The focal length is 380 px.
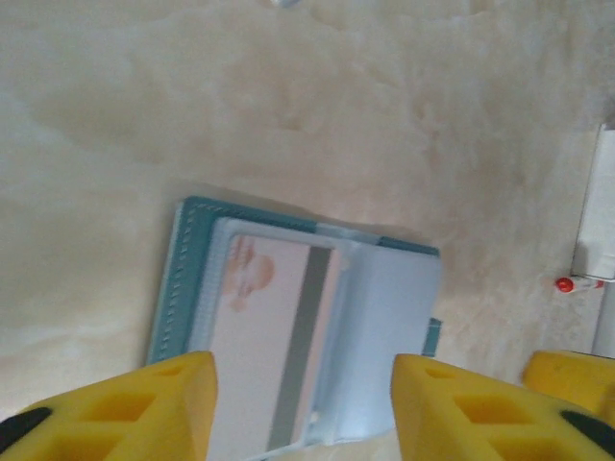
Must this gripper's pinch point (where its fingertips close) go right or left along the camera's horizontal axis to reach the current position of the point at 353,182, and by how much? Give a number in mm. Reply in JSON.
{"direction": "right", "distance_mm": 23}

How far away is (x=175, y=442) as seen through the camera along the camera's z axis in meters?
0.066

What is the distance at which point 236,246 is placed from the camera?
13.0 cm

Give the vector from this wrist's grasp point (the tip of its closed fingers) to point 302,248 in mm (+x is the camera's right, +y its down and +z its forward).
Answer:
(0, -29, 54)

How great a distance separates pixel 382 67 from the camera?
175mm

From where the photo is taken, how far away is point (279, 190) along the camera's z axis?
148 mm

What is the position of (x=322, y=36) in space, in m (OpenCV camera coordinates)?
(0.008, -0.079, 0.150)

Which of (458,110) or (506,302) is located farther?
(506,302)

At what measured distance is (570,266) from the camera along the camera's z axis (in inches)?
16.69

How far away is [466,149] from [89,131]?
21.1 centimetres

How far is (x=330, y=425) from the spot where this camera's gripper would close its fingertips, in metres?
0.097

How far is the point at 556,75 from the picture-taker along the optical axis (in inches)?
12.32

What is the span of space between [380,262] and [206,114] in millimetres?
101

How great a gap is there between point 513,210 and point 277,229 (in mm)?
238

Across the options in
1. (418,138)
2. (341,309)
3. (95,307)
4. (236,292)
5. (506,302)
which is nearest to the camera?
(95,307)

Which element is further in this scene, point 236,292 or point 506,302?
point 506,302

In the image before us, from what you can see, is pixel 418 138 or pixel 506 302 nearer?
pixel 418 138

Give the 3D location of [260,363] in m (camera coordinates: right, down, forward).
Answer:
(-0.015, 0.049, 0.143)

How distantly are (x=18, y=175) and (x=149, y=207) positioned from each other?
1.34 inches

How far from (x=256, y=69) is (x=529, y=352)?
1.286 ft

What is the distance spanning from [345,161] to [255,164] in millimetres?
48

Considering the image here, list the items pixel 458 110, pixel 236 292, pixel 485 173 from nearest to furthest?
pixel 236 292, pixel 458 110, pixel 485 173

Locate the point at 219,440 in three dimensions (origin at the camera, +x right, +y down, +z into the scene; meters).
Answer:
(-0.030, 0.075, 0.137)

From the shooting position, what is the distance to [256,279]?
0.447 feet

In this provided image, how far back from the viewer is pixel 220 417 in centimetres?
13.5

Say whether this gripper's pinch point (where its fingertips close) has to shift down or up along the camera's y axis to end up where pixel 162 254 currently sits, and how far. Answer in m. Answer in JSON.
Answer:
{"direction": "up", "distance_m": 0.027}

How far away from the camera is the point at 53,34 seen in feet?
0.312
